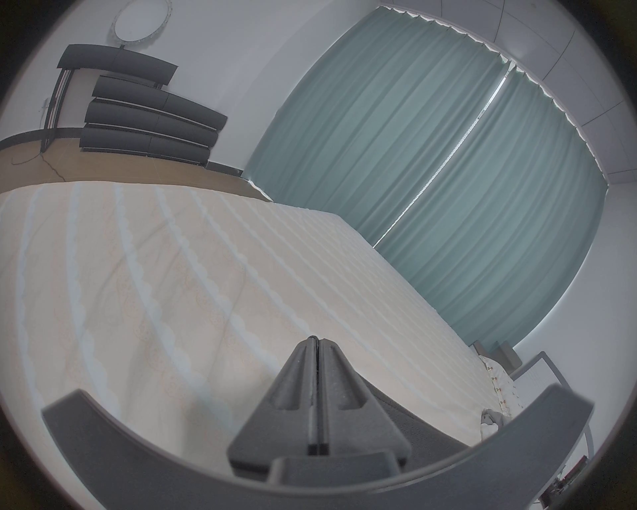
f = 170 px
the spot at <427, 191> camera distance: 110.1 centimeters
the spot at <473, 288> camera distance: 104.6 centimeters
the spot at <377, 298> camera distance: 48.1 centimeters
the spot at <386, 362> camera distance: 27.8 centimeters
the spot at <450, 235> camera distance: 107.9 centimeters
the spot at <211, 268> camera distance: 21.2 centimeters
